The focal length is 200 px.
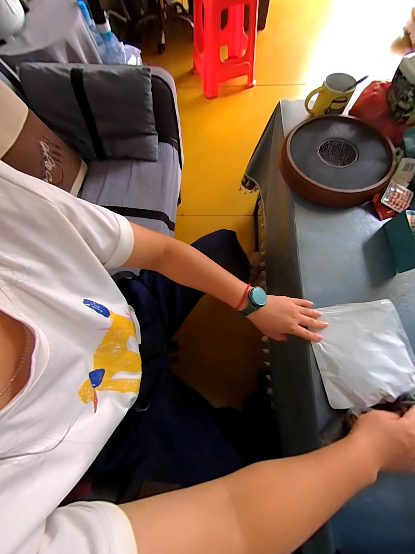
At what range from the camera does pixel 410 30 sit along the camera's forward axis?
1.54 m

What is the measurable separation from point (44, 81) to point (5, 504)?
42.48 inches

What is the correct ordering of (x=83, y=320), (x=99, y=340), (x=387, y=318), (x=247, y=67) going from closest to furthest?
(x=83, y=320) → (x=99, y=340) → (x=387, y=318) → (x=247, y=67)

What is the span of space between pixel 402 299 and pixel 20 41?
1586mm

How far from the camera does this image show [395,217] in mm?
449

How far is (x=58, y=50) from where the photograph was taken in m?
0.79

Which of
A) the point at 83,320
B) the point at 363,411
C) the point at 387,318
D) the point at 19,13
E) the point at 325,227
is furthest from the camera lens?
the point at 19,13

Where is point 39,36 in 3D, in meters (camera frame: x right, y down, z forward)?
(-0.783, -1.122, 0.903)

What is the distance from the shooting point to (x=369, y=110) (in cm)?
52.5

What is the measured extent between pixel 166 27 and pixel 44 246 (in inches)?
109.41

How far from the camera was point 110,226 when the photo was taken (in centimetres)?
27.8

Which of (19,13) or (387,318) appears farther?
(19,13)

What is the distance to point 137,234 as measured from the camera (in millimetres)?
337

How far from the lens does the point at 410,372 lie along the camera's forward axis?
359mm

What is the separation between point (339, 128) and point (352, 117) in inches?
1.66

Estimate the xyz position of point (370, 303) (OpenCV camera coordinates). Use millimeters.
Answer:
(337, 55, 410)

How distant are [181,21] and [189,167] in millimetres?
1421

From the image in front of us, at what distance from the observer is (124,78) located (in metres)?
0.67

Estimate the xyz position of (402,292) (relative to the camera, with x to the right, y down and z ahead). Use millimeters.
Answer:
(417, 32, 424)

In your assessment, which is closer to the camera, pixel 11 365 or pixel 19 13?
pixel 11 365

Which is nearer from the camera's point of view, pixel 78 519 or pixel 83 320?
pixel 78 519

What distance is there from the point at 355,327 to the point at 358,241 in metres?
0.21

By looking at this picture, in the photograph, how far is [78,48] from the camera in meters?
0.90
